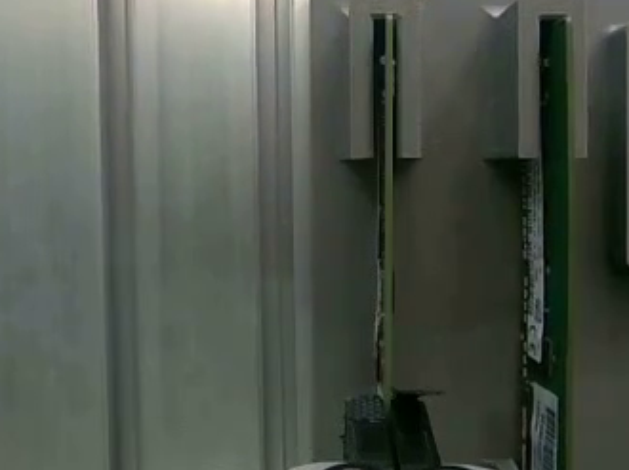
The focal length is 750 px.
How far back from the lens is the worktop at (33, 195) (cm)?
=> 19.2cm
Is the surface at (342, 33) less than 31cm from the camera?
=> yes
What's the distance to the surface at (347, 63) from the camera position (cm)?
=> 18.0cm
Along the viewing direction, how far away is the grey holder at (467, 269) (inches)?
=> 7.2in
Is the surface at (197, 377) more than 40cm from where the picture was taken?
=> no
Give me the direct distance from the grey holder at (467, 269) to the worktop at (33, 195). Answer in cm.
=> 11.0cm
